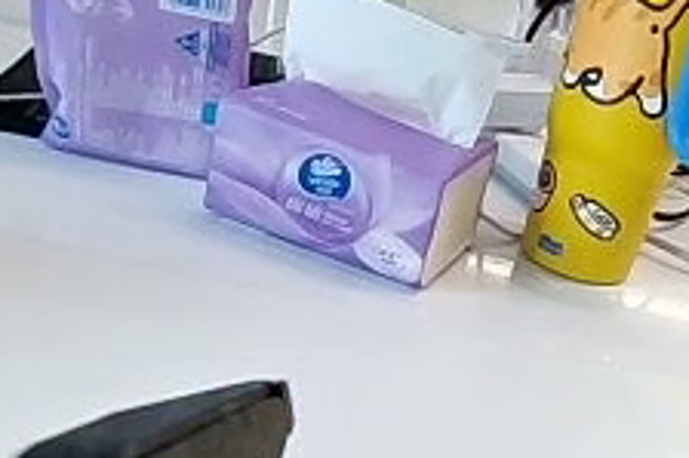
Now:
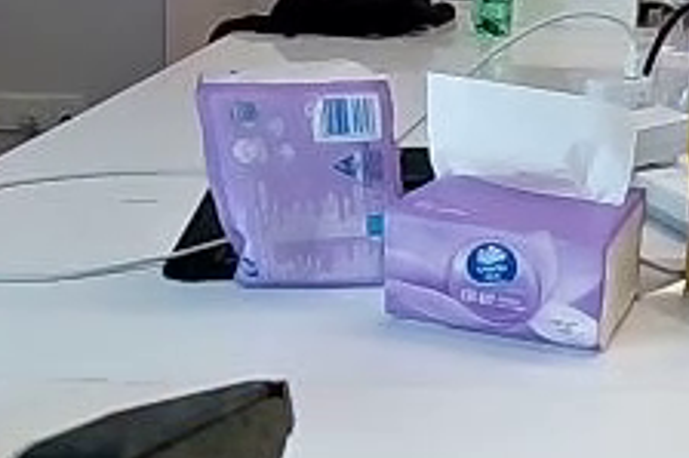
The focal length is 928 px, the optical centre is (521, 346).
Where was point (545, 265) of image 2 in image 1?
[379, 190]
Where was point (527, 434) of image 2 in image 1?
[323, 351]
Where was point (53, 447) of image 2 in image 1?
on the gripper
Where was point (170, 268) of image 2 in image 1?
out of view
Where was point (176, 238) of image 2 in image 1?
out of view
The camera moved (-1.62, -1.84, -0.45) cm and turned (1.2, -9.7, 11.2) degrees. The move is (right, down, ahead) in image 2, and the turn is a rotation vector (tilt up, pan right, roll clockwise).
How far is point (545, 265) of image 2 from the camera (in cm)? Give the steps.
Match in image 1: (379, 190)
Lens distortion: small
With the camera's turn undone = (379, 190) rotated by (-1.2, 9.7, -11.2) degrees = (511, 227)
Parallax in y = 227 - 265 = -38 px
Pixels from centre = 227 - 346 = -119 px
Depth = (focal length * move down - pixels from centre * move ahead) / parallax = (928 * (-1.84) - (-119) * (-0.45)) / (-38) = (-1707.52 - 53.55) / (-38) = -1761.07 / (-38) = 46.3 cm
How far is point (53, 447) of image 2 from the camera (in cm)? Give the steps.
Match in image 1: it moves with the camera, so can't triangulate
Estimated depth: about 7.3 cm
